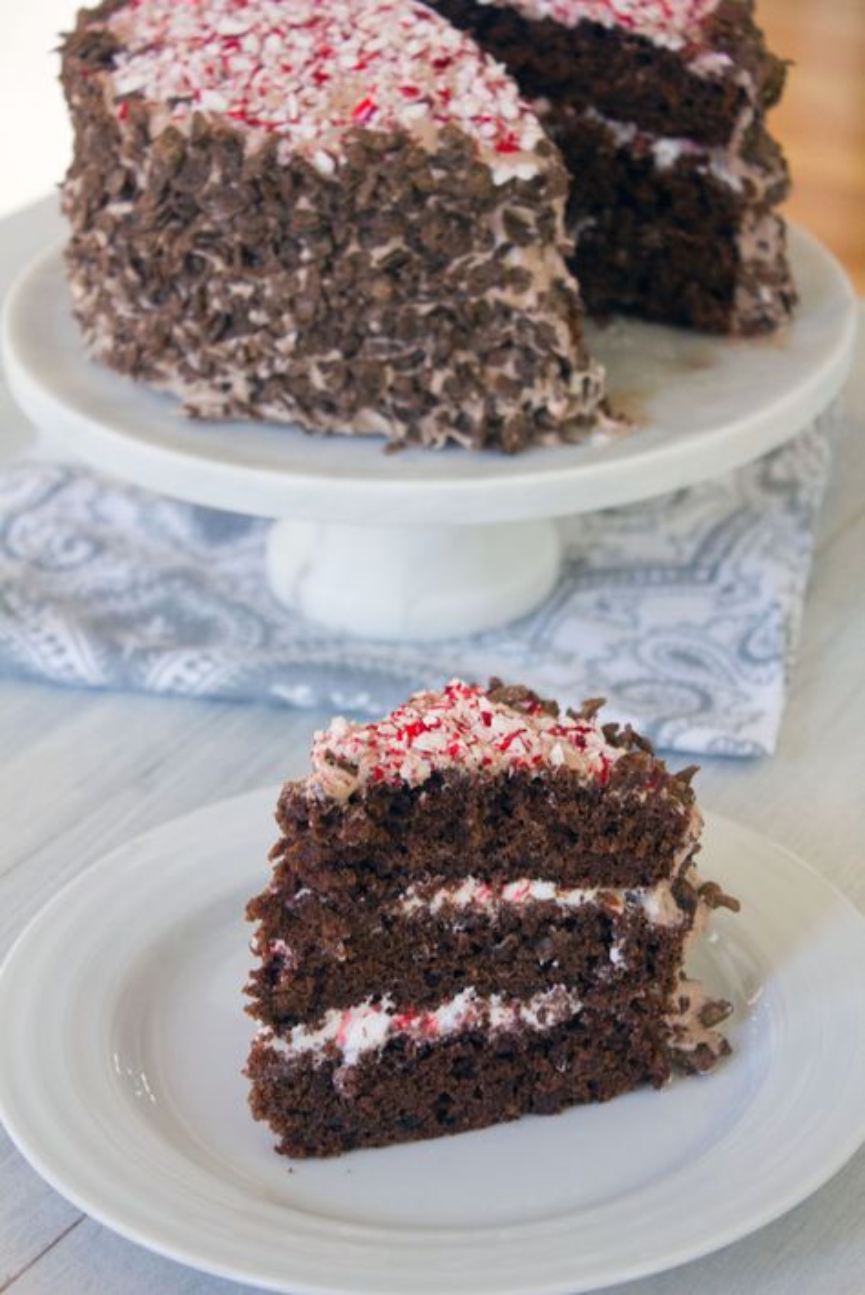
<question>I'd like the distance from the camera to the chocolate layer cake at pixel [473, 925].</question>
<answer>That's 77.7 centimeters.</answer>
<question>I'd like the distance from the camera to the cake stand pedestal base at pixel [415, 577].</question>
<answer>That's 104.0 centimeters.</answer>
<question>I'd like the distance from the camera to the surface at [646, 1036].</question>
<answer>That's 78.0 centimeters.</answer>
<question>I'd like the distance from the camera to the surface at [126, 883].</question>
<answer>That's 82.5 centimeters.</answer>
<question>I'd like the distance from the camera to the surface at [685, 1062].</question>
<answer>That's 77.7 centimeters.</answer>
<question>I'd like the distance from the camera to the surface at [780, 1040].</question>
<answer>That's 77.0 centimeters.</answer>
